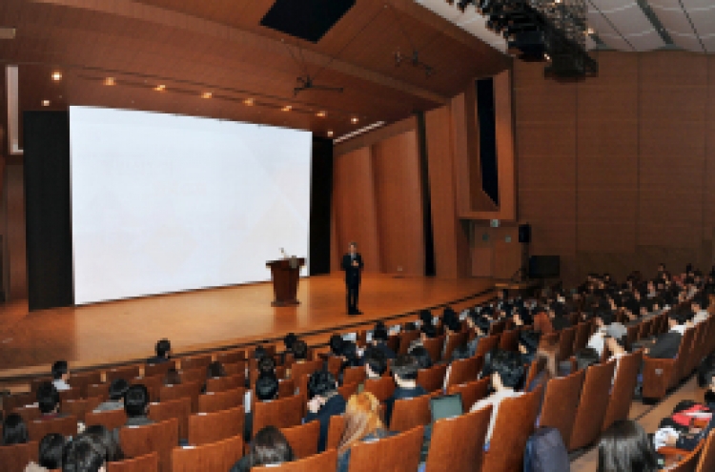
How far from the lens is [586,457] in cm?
396

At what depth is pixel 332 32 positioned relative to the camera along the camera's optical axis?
1112 cm

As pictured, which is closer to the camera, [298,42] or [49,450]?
[49,450]

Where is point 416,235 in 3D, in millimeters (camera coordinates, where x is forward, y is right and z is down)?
(17875, 1590, -26)

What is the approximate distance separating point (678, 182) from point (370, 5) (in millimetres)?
8638

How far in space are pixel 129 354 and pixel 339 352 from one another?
3535 mm

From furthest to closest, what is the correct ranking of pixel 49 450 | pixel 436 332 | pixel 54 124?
pixel 54 124, pixel 436 332, pixel 49 450

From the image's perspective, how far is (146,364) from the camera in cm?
653

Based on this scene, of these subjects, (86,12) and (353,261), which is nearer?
(86,12)

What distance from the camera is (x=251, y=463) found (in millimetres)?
2287

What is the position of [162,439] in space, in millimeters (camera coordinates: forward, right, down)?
(3555, -1051, 1095)

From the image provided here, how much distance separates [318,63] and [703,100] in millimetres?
8765

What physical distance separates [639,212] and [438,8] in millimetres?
7116

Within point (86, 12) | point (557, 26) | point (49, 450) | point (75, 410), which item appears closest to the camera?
point (49, 450)

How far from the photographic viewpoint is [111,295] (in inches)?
511

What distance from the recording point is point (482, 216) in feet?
54.8

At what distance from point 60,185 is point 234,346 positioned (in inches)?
244

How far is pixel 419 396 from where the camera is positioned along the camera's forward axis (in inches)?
141

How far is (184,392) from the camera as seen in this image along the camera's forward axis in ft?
16.4

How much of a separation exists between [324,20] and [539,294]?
6.77 metres

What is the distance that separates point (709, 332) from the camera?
667cm

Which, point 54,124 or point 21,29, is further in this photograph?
point 54,124

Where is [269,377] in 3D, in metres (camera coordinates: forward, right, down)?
(4.11, -0.55, 0.88)
